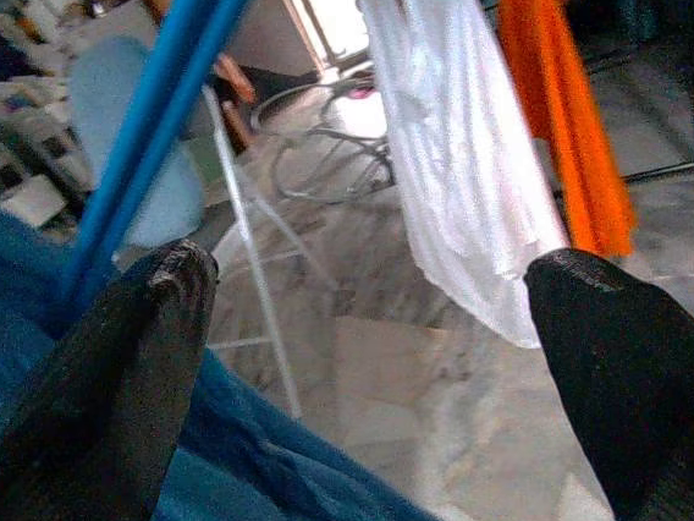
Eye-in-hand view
Input: Checking: how far is the blue bar at 146,113 from my camera right now, in cm? Format: JSON
Output: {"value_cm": 9.3}
Input: Next: pixel 207,289 or pixel 409,451, which is closer to the camera? Format: JSON
Output: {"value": "pixel 207,289"}
Input: Need depth of pixel 558,142 from the camera. (in cm) Format: JSON
Output: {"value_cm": 67.4}
Input: Give me the range from the camera to pixel 161,76. (in cm) Format: JSON
Output: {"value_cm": 9.0}
